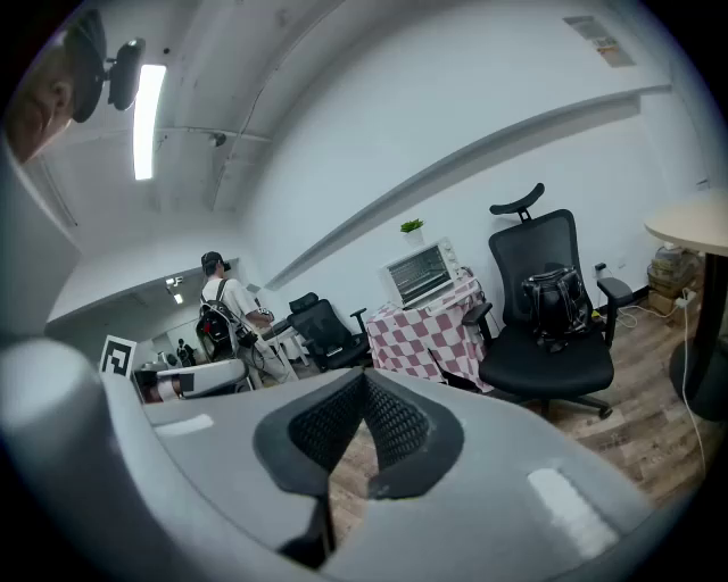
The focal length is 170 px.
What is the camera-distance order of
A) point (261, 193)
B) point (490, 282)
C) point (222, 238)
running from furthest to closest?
point (222, 238) > point (261, 193) > point (490, 282)

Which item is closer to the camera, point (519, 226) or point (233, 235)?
point (519, 226)

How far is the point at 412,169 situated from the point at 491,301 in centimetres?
110.6

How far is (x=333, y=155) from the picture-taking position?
1293 mm

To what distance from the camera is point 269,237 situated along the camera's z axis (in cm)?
219.0

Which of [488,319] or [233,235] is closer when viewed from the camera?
[488,319]

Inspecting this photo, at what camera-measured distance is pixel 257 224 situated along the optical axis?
2.29 metres

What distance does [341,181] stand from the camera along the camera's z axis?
1336 mm

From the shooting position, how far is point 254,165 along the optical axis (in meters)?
1.95

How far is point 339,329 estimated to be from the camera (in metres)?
1.80

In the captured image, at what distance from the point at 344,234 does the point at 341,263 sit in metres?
0.30

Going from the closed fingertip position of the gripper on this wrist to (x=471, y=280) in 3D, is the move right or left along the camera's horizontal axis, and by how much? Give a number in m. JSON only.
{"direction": "right", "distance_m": 0.475}

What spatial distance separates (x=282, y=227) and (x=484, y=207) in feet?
6.86

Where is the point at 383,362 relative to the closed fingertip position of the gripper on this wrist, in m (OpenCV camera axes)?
(0.124, 0.411, 0.903)

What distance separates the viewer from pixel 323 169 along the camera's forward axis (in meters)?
1.39

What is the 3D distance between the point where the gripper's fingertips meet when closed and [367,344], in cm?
133.9

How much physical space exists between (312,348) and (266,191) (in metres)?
2.09

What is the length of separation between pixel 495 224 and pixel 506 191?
23.9cm

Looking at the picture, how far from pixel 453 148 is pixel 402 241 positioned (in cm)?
77.4

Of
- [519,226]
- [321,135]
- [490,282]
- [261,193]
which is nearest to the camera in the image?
[519,226]

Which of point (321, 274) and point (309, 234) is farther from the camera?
point (321, 274)

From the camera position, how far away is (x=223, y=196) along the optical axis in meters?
2.20

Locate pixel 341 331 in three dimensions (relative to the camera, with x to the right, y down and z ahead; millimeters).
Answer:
(-248, 472, 1790)

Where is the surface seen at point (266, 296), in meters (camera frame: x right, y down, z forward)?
(-1.920, 0.174, 3.090)

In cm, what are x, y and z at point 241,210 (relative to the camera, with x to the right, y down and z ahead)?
(-216.8, -134.6, 249.7)

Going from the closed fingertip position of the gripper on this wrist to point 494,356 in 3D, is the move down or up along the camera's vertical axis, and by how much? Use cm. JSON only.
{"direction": "down", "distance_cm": 23.8}

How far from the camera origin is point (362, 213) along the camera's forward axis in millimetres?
1414
